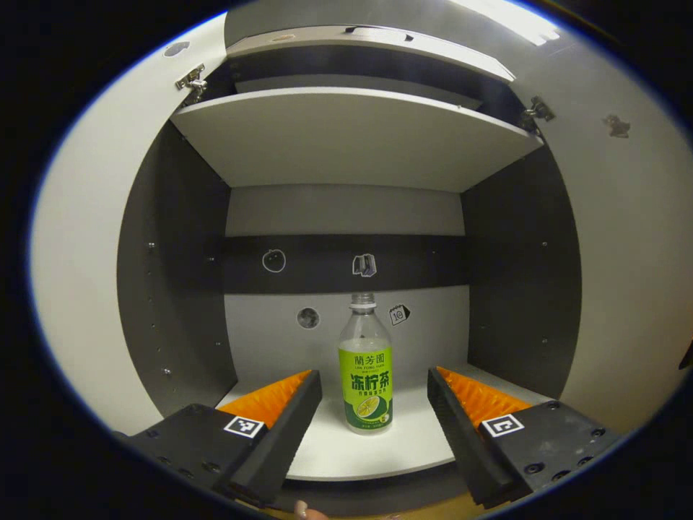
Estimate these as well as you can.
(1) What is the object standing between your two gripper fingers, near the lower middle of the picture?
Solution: a plastic bottle
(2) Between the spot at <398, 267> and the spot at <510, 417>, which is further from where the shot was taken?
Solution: the spot at <398, 267>
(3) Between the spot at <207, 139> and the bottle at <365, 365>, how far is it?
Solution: 0.385 m
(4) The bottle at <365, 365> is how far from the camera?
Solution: 0.220 m
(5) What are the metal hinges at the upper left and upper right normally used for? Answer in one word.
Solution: pivoting
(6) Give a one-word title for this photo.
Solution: Cupboard
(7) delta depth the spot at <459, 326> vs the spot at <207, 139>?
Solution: 0.189 m
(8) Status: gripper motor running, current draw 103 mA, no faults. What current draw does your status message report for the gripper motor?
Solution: 103 mA
